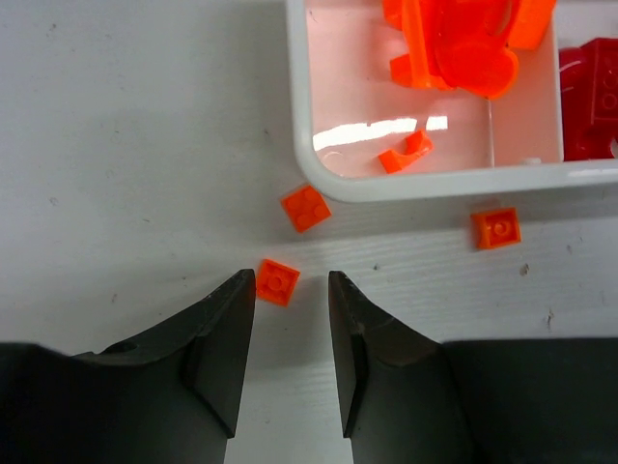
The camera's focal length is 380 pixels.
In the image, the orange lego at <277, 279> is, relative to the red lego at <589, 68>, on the left.
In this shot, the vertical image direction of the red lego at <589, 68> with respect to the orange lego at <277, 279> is up.
